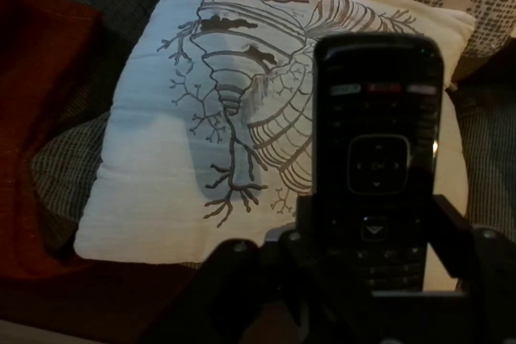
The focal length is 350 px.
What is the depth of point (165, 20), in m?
0.364
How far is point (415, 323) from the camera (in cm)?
8.5
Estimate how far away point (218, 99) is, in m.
0.328
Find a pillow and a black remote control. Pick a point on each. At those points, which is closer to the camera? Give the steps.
Pillow: pixel (200, 183), depth ≈ 32.6 cm
Black remote control: pixel (379, 69), depth ≈ 13.9 cm
Comparison: 13.9 < 32.6
Answer: black remote control
